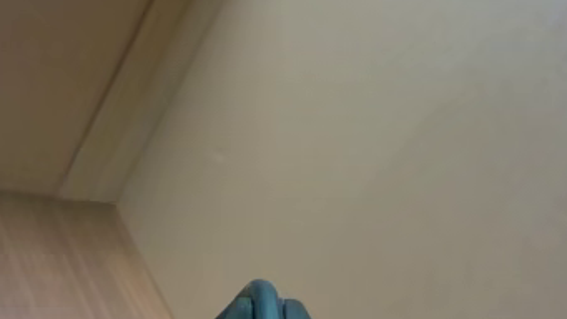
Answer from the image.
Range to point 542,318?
48.0 cm.
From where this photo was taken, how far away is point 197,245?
80.7 cm.
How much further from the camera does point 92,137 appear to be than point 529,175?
37.4 cm.
